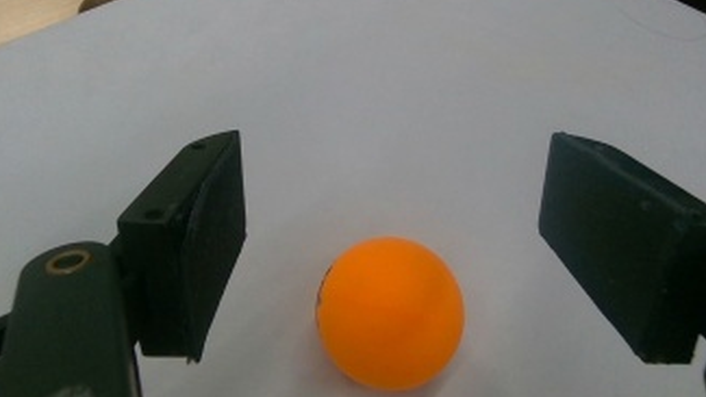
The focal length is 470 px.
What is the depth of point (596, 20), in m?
0.264
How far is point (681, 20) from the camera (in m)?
0.272
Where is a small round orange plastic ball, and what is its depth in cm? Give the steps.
Location: (389, 313)
Opposite edges: (356, 381), (424, 245)
Size in pixels = sqrt((424 - 356)^2 + (381 - 245)^2) = 152 px
True size ≈ 4.0 cm
Distance from the camera = focal length * true size / size in pixels = 470 * 4.0 / 152 = 12.4 cm
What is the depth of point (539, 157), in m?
0.198
